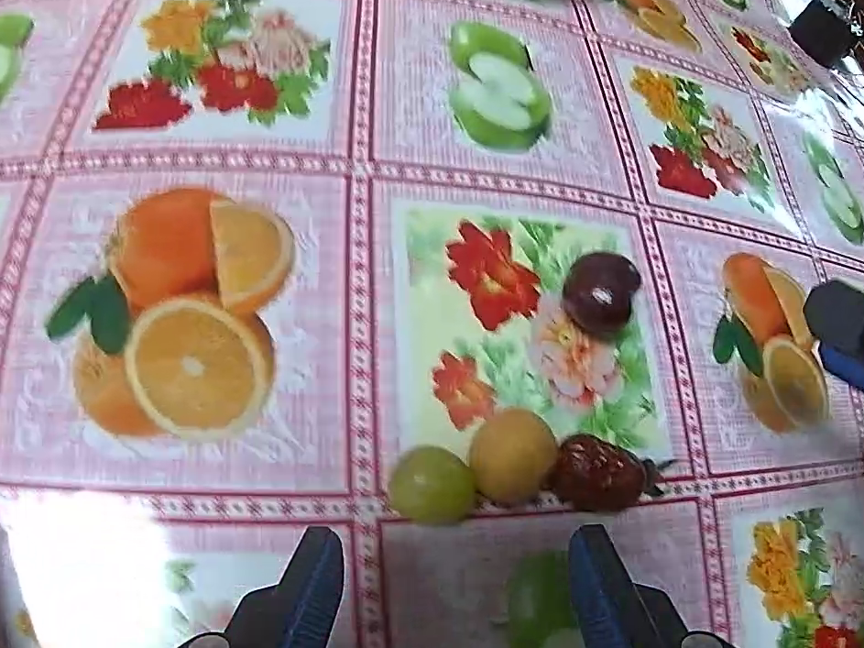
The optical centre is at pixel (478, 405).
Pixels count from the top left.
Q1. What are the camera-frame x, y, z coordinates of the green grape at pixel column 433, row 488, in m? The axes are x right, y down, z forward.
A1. (-0.006, 0.026, 0.150)

